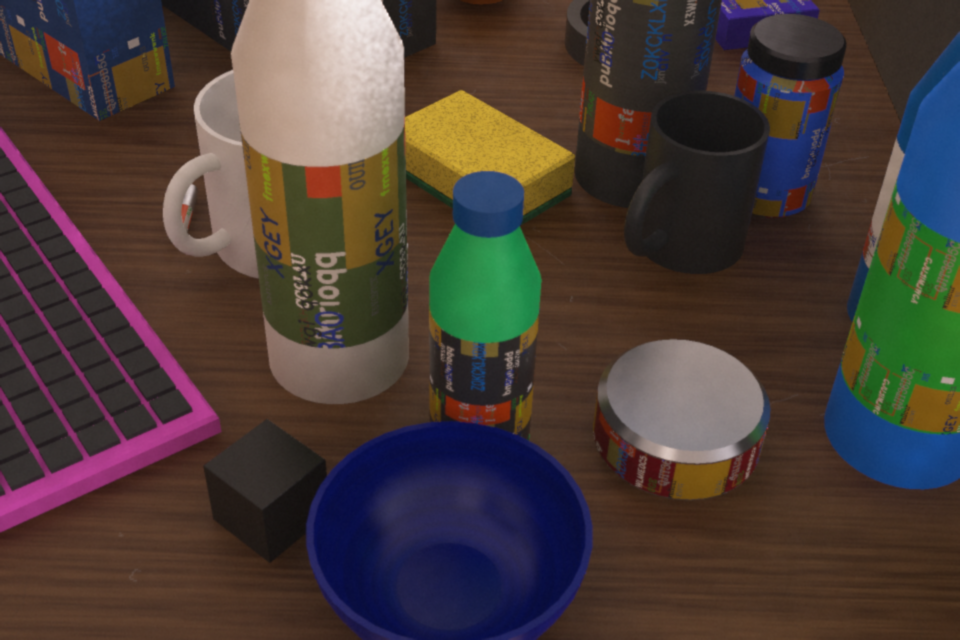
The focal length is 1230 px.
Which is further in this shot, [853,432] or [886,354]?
[853,432]

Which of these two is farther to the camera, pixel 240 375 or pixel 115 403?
pixel 240 375

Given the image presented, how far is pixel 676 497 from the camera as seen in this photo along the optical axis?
59.2cm

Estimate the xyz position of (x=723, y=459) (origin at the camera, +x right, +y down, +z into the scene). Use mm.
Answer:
(115, 66, 577)

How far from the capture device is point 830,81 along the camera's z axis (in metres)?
0.708

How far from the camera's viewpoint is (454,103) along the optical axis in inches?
31.55

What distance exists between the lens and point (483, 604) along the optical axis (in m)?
0.546

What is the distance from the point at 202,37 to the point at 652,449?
52.4 cm

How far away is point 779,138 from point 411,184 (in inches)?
9.08

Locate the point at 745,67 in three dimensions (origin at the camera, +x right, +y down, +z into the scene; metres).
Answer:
(0.156, -0.148, 0.720)

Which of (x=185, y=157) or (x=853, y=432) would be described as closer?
(x=853, y=432)

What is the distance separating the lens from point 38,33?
0.831 metres

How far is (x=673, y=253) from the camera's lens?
2.367ft

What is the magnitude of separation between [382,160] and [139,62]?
0.351m

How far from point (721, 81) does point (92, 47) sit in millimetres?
438

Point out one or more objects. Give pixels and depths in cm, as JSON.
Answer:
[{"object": "sponge", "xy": [484, 145], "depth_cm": 76.6}, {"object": "jar", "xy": [792, 104], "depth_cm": 70.8}]

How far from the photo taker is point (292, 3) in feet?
1.656

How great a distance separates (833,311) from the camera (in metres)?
0.706
